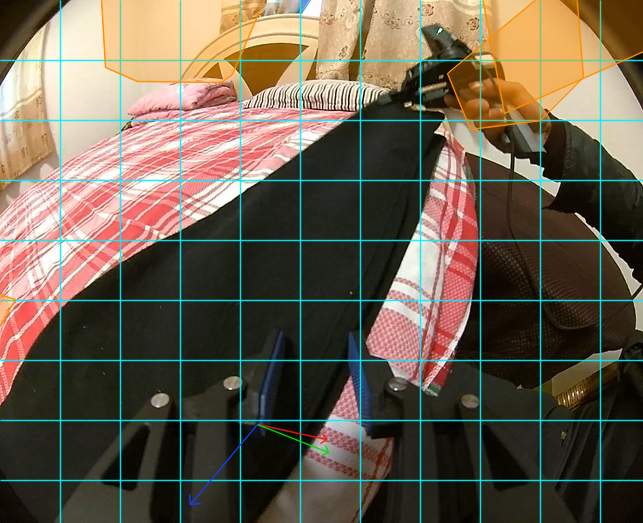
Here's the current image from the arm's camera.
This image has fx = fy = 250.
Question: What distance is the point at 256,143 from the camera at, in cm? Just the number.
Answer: 36.4

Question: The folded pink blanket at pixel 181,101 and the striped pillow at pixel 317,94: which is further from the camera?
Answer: folded pink blanket

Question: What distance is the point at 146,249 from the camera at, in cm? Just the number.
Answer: 14.3

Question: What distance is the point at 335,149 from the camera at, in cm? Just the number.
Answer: 23.0

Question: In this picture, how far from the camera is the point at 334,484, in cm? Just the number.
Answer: 8.1

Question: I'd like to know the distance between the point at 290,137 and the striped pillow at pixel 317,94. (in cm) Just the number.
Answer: 61.0

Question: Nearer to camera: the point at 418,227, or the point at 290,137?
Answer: point at 418,227

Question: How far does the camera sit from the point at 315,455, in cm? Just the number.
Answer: 9.0

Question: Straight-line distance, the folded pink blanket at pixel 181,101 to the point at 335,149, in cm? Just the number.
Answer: 116.1

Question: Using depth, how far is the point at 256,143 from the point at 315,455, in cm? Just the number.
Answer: 42.1

